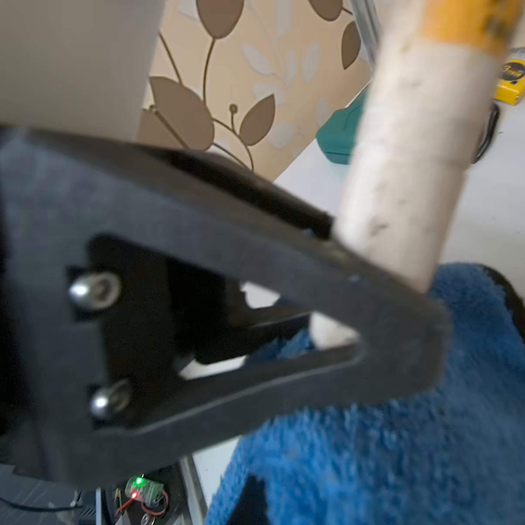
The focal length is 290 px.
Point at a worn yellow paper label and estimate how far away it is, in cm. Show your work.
Pixel: (476, 24)
Opposite edges: (421, 29), (514, 29)
Apparent size = 514 − 421 = 93 px
Real size ≈ 1.6 cm
Distance = focal length × real size ÷ apparent size = 290 × 1.6 ÷ 93 = 5.0 cm
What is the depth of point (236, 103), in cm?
58.0
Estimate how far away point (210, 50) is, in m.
0.53
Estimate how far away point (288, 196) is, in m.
0.09
